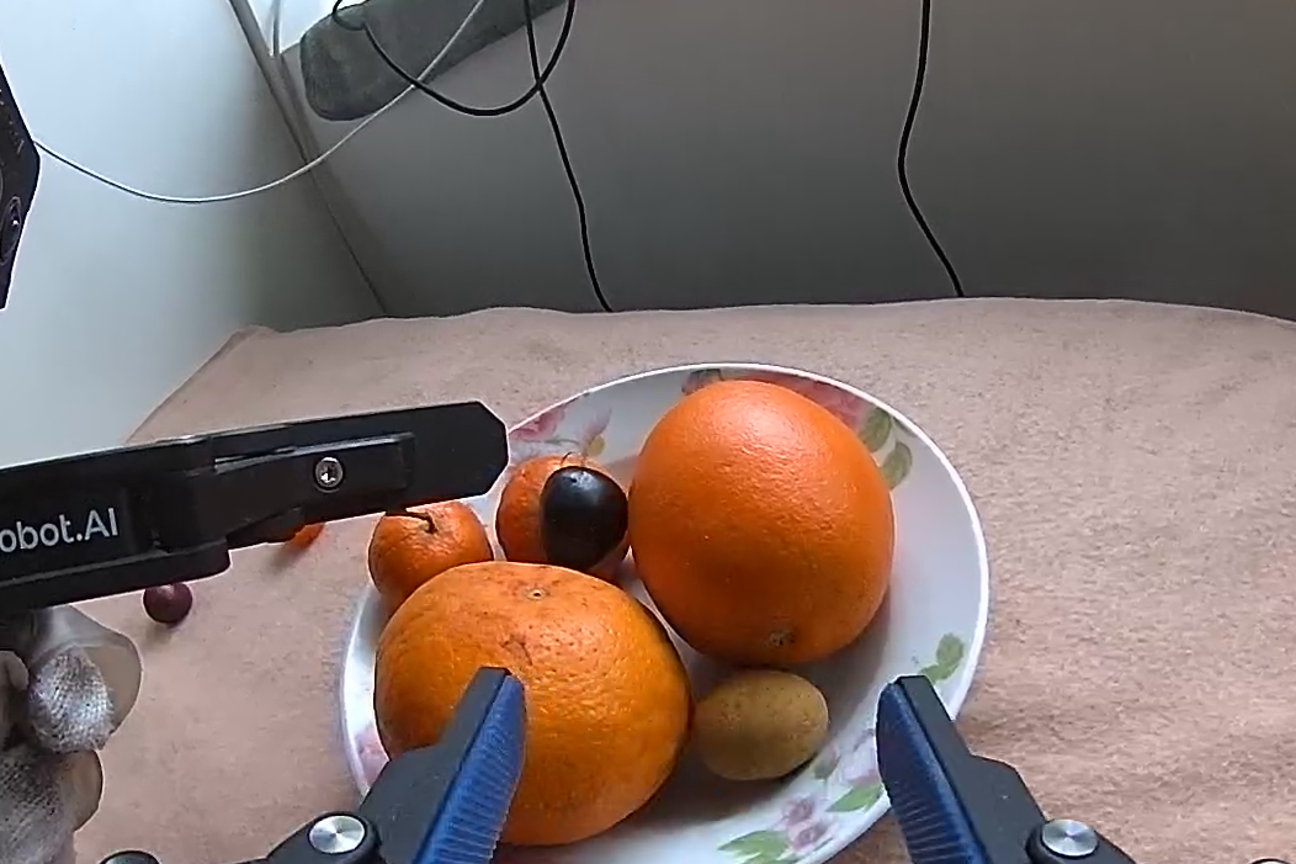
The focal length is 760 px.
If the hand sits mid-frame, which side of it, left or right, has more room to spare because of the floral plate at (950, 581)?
Left
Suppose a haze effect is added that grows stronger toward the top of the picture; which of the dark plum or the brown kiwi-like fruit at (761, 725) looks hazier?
The dark plum
